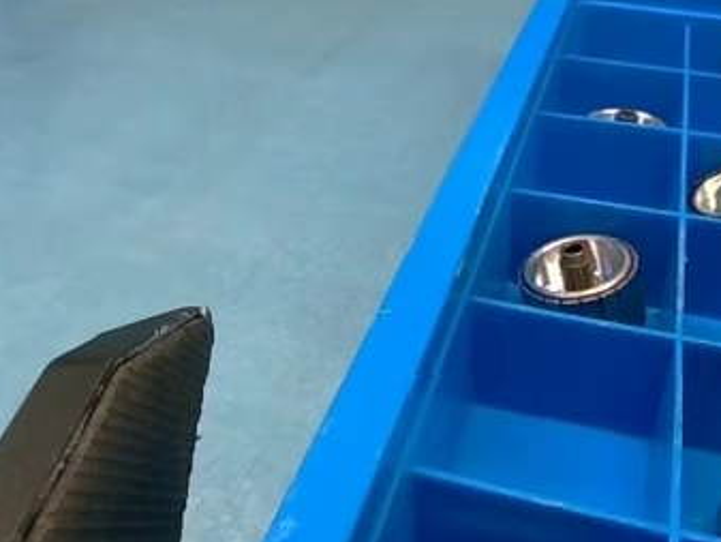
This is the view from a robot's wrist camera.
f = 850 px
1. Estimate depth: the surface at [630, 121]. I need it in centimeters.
29.8cm.
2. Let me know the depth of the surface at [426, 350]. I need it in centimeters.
17.0cm.
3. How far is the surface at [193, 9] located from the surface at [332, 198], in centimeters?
22.8cm.
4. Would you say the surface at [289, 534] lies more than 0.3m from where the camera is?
Nope.
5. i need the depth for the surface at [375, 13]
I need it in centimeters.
48.1cm.
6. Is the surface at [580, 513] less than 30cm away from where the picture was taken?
Yep.
